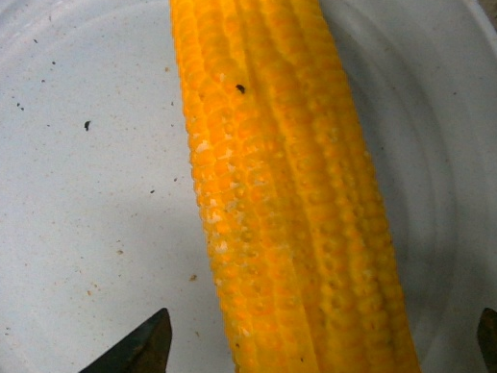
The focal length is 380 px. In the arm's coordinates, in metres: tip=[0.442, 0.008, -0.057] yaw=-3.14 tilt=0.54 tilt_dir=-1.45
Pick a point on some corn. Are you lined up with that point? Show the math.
Corn: at (299, 244)
Where the gripper would land: (315, 318)
Offset right in the picture ≈ -0.004 m
Offset up in the picture ≈ 0.019 m
Picture right, in the arm's axes = (cos(yaw), sin(yaw)) = (cos(-3.14), sin(-3.14)) = (-1.000, -0.002)
Picture up, in the arm's axes = (-sin(yaw), cos(yaw)) = (0.002, -1.000)
Move = offset right × picture right + offset up × picture up = -0.004 × (-1.000, -0.002) + 0.019 × (0.002, -1.000) = (0.004, -0.019) m
Target = tip + move = (0.442, 0.008) + (0.004, -0.019) = (0.446, -0.011) m
Distance to move = √(0.004² + (-0.019)²) = 0.019 m
Lined up (within 0.02 m)? 0.019 < 0.02, so yes
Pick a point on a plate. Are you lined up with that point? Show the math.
Plate: at (91, 242)
Where the gripper would land: (315, 318)
Offset right in the picture ≈ -0.079 m
Offset up in the picture ≈ 0.017 m
Picture right, in the arm's axes = (cos(yaw), sin(yaw)) = (cos(-3.14), sin(-3.14)) = (-1.000, -0.002)
Picture up, in the arm's axes = (-sin(yaw), cos(yaw)) = (0.002, -1.000)
Move = offset right × picture right + offset up × picture up = -0.079 × (-1.000, -0.002) + 0.017 × (0.002, -1.000) = (0.079, -0.017) m
Target = tip + move = (0.442, 0.008) + (0.079, -0.017) = (0.521, -0.009) m
Distance to move = √(0.079² + (-0.017)²) = 0.081 m
Lined up (within 0.02 m)? 0.081 ≥ 0.02, so no
